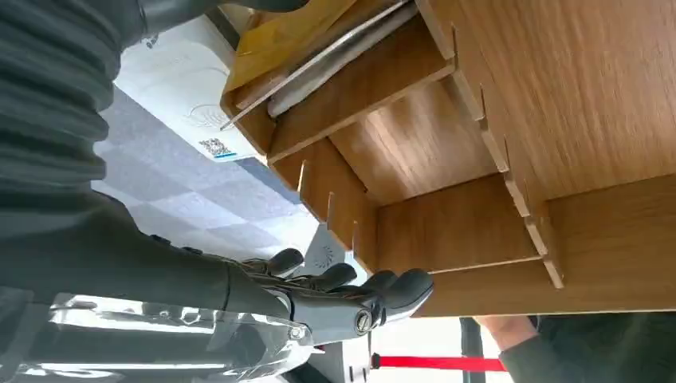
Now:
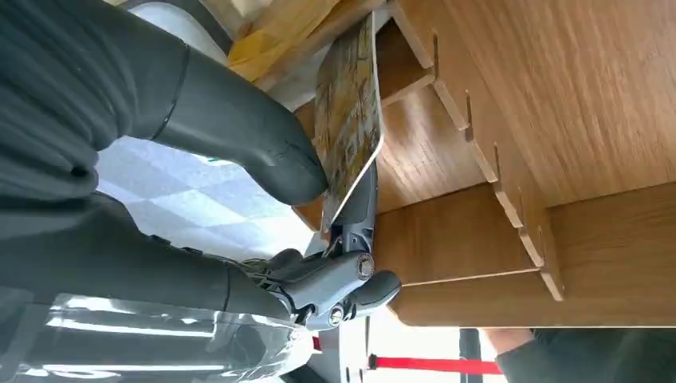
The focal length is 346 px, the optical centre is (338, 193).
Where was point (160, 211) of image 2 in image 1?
[160, 214]
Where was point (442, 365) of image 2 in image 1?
[444, 362]
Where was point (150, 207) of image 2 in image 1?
[149, 211]
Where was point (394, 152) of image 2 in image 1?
[400, 145]
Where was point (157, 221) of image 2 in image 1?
[157, 224]
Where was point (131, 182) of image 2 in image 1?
[131, 185]
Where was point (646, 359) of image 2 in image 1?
[648, 352]
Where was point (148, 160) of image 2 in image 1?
[148, 163]
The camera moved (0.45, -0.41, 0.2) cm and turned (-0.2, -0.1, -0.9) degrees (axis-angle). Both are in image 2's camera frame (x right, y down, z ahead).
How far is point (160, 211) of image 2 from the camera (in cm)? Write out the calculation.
Match in image 1: (160, 214)
Lens distortion: small
Without the rotation = (160, 214) rotated by (0.2, 0.1, 0.9) degrees = (160, 210)
Parallax in y = 210 - 211 = -1 px, too small to triangulate
Estimated depth ≈ 255.2 cm
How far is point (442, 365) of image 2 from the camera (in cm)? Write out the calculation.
Match in image 1: (444, 362)
Lens distortion: small
Without the rotation = (444, 362) rotated by (0.2, 0.1, 0.9) degrees = (442, 362)
Parallax in y = 362 - 365 = -3 px, too small to triangulate
Estimated depth ≈ 139.7 cm
